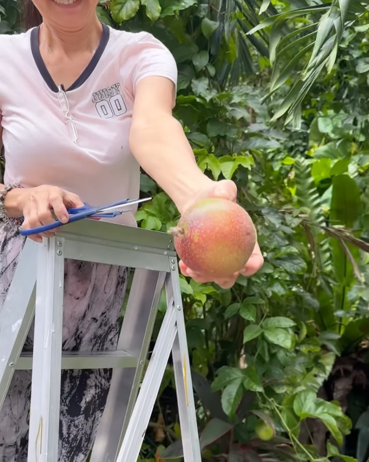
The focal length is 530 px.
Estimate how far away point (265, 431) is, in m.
1.378
